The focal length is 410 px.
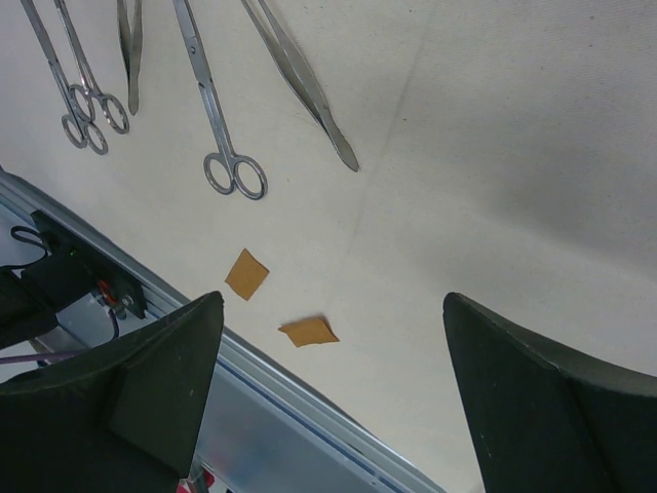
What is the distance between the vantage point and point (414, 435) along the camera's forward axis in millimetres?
306

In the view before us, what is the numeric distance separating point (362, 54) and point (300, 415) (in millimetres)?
351

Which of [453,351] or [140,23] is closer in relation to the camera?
[453,351]

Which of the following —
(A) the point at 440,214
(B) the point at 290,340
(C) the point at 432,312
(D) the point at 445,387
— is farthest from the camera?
(B) the point at 290,340

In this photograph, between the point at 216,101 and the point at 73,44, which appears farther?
the point at 73,44

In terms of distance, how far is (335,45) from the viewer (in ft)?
0.556

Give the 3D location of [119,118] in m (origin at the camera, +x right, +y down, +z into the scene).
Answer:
(-0.160, -0.099, 0.294)

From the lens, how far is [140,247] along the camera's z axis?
40.0cm

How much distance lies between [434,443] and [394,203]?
0.196 m

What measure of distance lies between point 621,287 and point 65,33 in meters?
0.358

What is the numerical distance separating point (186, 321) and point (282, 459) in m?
0.475

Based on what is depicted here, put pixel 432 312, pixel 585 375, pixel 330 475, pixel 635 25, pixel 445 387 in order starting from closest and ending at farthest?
pixel 585 375
pixel 635 25
pixel 432 312
pixel 445 387
pixel 330 475

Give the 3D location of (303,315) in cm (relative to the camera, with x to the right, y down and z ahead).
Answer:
(-2.5, 4.7, 30.1)

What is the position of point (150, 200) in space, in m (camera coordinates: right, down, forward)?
(-0.156, -0.043, 0.336)

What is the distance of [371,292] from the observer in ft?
0.799

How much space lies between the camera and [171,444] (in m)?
0.103

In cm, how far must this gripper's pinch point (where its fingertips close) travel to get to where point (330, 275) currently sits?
10.8

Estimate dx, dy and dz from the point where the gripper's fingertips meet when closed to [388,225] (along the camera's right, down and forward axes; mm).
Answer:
(28, -32, 58)

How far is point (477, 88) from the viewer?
0.485ft

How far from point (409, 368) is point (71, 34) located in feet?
1.041

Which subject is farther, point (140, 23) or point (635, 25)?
point (140, 23)

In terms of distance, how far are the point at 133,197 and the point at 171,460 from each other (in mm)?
298

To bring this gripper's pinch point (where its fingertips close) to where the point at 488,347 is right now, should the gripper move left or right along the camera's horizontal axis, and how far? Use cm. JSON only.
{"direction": "right", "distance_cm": 4.1}

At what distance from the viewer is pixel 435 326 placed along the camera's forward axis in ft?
0.750

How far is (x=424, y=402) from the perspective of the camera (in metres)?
0.275

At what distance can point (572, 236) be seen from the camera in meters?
0.158

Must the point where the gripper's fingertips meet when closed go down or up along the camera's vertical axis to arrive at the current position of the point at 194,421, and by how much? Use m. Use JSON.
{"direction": "down", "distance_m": 0.032}
